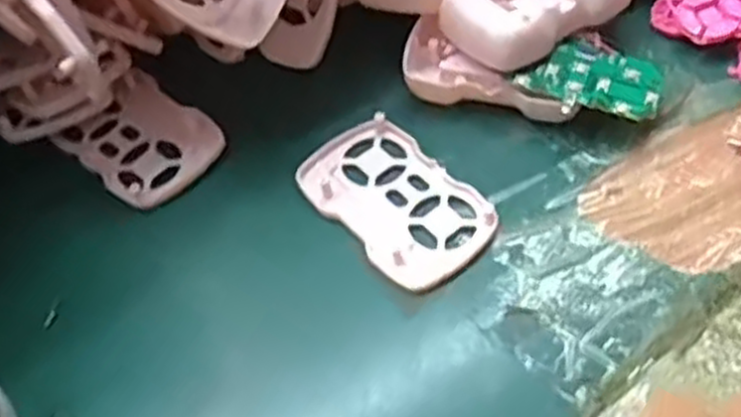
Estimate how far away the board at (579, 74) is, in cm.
35.2
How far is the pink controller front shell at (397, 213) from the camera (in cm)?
33.8
